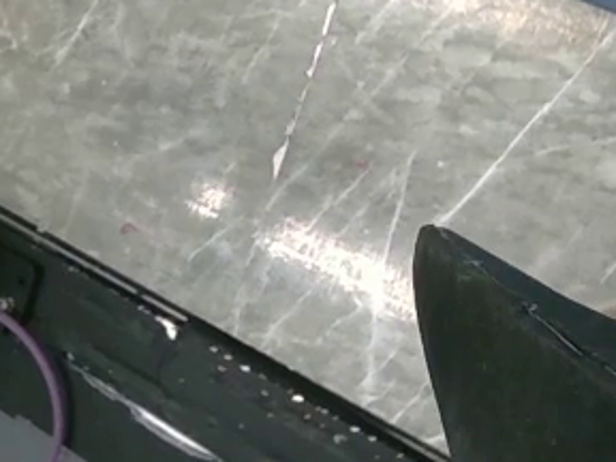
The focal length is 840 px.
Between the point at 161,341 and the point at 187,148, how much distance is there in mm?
128

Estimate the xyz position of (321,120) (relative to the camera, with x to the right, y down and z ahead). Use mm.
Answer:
(8, -66, 504)

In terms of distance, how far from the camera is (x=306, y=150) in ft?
1.668

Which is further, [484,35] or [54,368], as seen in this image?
[54,368]

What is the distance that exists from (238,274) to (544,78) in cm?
21.4

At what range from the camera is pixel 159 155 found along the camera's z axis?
21.84 inches

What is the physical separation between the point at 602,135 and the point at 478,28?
3.37 inches

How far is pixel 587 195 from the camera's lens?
0.445 m

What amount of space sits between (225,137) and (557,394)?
1.473 ft

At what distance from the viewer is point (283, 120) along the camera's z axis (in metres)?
0.515

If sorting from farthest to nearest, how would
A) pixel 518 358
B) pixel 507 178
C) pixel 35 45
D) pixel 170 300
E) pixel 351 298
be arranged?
pixel 35 45, pixel 170 300, pixel 351 298, pixel 507 178, pixel 518 358

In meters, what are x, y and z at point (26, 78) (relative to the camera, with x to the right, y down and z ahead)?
(-0.210, -0.114, 0.603)

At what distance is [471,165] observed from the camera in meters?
0.468

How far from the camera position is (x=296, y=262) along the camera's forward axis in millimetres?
515

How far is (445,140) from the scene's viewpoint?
0.473 metres

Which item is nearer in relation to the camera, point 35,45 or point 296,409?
point 296,409

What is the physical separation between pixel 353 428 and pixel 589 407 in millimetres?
425

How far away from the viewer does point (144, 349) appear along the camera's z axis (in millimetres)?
562

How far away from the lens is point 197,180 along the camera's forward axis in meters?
0.542

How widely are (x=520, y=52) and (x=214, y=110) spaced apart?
7.50 inches

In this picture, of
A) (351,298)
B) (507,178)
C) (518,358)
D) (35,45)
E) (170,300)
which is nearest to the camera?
(518,358)

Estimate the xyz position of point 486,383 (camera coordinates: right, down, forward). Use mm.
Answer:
(23, 20, 119)

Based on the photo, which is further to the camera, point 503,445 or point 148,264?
point 148,264
